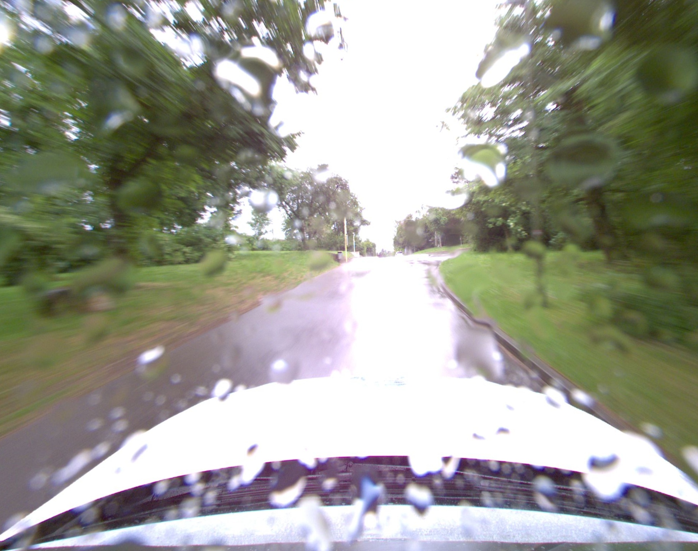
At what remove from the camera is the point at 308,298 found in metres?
9.66

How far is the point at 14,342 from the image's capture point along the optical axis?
4844 mm

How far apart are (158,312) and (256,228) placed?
1547 inches

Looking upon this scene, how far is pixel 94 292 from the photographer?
21.3 feet

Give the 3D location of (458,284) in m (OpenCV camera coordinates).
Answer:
(3.13, 0.25, 9.85)

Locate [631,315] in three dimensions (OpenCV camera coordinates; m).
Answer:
(3.64, 0.50, 4.34)

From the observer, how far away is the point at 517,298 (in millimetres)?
6840

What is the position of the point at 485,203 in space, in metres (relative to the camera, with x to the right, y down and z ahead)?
(8.42, -4.36, 20.73)

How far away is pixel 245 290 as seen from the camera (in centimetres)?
1005

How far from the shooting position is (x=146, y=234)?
30.8ft

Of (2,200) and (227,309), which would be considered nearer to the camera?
(227,309)

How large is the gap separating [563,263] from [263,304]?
10.3 m

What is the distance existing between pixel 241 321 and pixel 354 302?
2769 millimetres

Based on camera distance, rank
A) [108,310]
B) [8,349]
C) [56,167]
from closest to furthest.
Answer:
[8,349] < [108,310] < [56,167]

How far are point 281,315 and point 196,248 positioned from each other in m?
12.1

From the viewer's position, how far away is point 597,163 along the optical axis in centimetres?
882

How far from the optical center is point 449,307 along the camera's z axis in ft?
25.6

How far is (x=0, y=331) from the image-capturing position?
537 cm

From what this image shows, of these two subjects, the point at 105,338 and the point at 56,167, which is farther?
the point at 56,167

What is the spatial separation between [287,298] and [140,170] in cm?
514

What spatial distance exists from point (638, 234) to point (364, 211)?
34860mm

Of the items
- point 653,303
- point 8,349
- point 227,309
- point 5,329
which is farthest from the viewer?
point 227,309

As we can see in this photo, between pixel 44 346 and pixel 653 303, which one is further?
pixel 44 346
